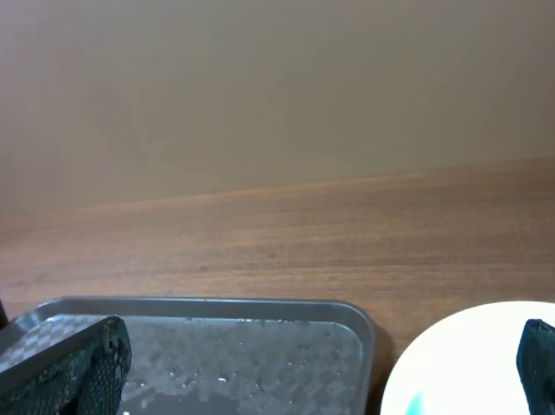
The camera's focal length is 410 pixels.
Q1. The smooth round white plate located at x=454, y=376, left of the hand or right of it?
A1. Right.

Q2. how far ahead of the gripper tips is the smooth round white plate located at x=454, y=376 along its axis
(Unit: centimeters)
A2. About 12.8 centimeters.

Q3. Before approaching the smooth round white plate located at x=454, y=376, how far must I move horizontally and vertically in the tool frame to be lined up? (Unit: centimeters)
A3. Right: 8.9 centimeters, down: 16.2 centimeters.

